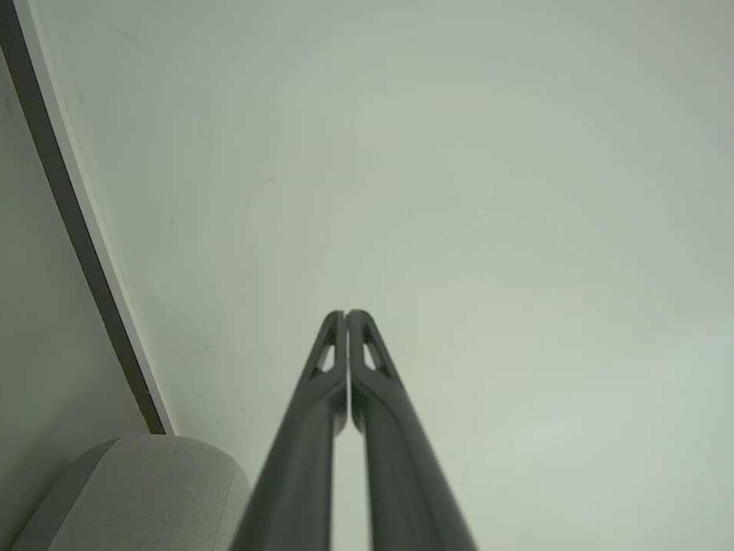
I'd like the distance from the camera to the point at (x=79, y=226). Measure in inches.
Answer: Estimated at 24.6 in.
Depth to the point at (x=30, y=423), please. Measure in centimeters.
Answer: 53.9 cm, roughly.
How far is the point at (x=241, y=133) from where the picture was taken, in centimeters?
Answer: 57.2 cm, roughly.
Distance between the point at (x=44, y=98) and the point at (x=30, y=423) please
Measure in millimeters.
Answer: I'd say 515 mm.
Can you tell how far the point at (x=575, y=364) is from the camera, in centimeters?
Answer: The camera is 83.2 cm from the point at (x=575, y=364).
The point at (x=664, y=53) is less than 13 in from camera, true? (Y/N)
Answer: N
